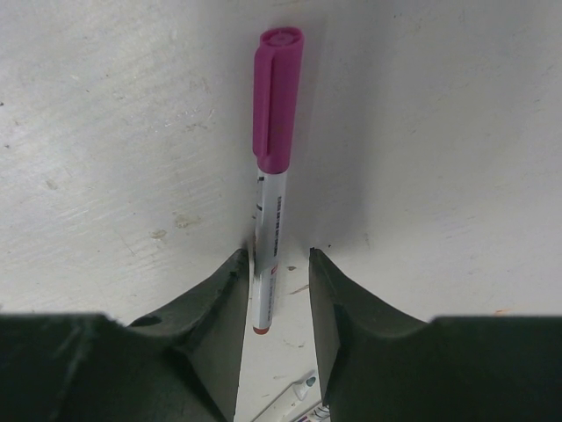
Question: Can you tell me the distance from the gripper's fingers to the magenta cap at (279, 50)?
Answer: 0.09 meters

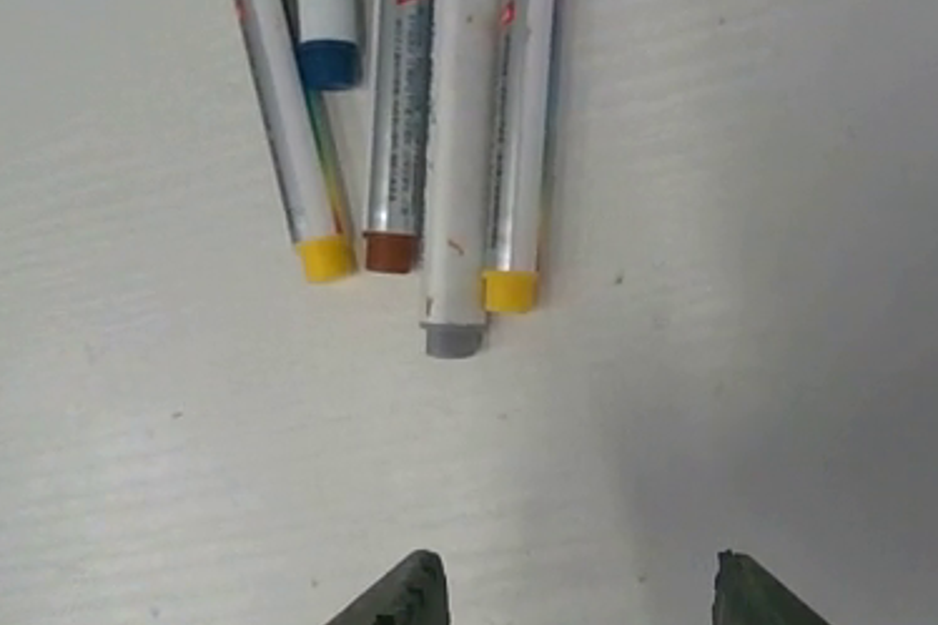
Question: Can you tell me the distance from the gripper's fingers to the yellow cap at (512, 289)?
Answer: 0.06 meters

